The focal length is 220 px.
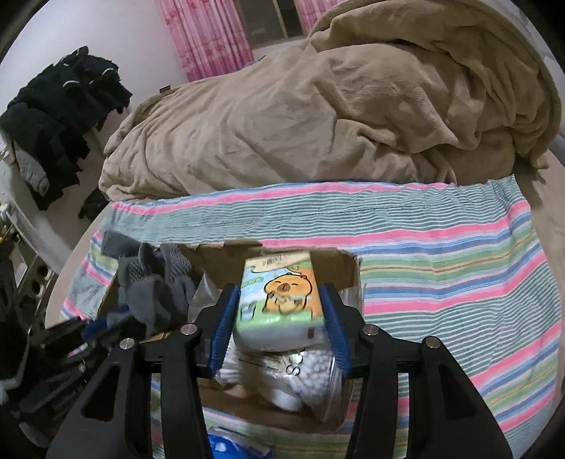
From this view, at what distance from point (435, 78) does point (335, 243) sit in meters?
0.27

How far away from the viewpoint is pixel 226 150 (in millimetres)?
340

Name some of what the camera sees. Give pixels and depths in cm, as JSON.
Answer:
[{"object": "open cardboard box", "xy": [339, 265], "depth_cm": 15.6}, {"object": "striped towel", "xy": [441, 254], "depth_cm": 19.5}, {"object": "cartoon bear", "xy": [281, 297], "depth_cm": 10.8}]

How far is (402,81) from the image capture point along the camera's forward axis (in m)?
0.20

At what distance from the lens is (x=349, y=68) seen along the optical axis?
9.12 inches

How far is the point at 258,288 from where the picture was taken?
4.52 inches

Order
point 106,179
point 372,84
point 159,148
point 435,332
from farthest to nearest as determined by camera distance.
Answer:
point 106,179, point 159,148, point 372,84, point 435,332

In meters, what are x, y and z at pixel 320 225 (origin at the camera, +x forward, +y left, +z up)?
(0.260, -0.050, 0.007)

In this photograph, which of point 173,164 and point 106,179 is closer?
point 173,164

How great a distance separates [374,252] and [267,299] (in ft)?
0.51

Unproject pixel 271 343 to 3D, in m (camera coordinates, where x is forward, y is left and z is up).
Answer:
(0.102, 0.004, -0.058)

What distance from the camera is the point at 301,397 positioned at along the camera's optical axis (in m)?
0.10

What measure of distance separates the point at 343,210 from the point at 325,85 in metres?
0.17

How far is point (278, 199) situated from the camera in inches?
11.73

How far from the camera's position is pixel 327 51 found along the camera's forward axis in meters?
0.26

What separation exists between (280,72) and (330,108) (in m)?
0.23

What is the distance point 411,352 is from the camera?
0.06m

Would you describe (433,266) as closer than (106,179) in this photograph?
Yes
